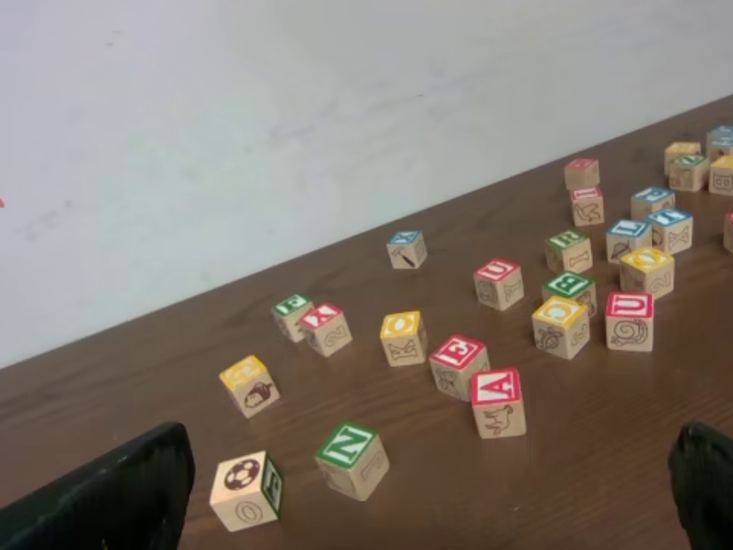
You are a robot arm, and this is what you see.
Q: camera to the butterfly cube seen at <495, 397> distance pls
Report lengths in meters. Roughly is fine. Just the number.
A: 0.30
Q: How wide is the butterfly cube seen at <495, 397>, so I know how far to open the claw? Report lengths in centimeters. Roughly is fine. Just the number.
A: 3
